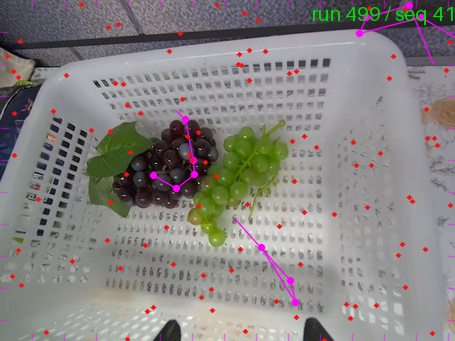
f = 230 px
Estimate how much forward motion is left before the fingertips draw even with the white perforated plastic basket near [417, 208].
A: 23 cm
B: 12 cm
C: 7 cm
C
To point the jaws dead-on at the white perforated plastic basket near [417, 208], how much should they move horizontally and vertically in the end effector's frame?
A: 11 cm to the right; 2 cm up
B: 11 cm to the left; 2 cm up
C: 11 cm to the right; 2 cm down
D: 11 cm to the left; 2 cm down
A
